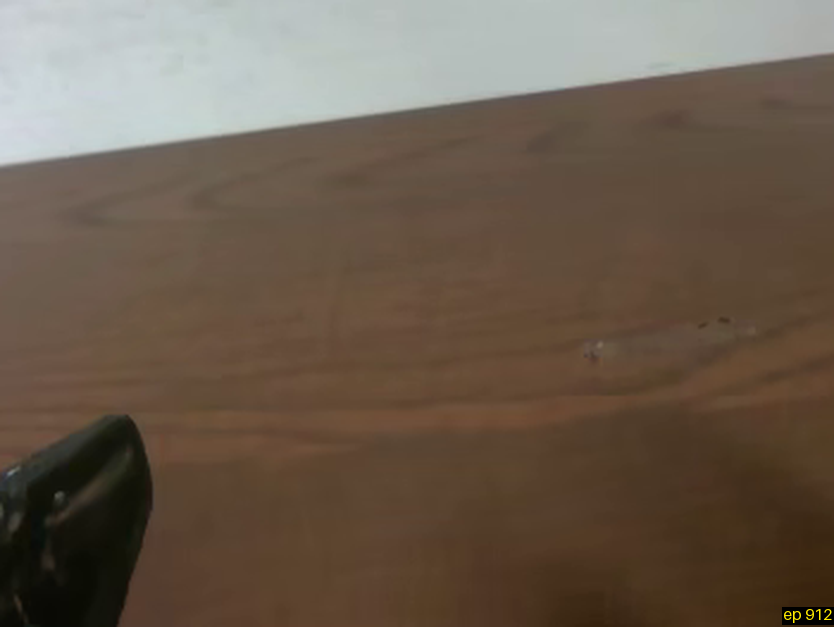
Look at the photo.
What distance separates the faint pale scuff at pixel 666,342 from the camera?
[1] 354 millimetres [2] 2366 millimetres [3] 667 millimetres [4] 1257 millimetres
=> 1
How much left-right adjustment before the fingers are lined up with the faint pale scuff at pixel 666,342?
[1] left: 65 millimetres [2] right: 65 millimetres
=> 2
